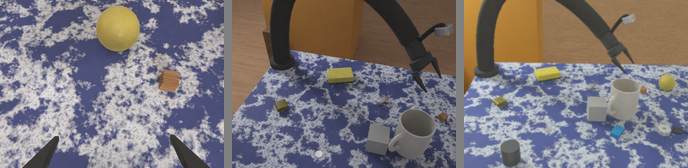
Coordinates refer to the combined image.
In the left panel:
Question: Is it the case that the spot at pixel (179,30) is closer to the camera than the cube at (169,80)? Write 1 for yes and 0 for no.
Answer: 0

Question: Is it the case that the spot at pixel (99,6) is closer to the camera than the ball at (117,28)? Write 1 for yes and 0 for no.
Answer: 0

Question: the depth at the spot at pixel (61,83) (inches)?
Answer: Close to 9.0 inches.

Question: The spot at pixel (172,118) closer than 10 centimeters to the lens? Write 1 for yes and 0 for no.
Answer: 0

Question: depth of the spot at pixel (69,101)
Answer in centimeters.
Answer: Depth: 21.8 centimeters.

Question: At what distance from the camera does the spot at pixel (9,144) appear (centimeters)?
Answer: Approximately 19.3 centimeters.

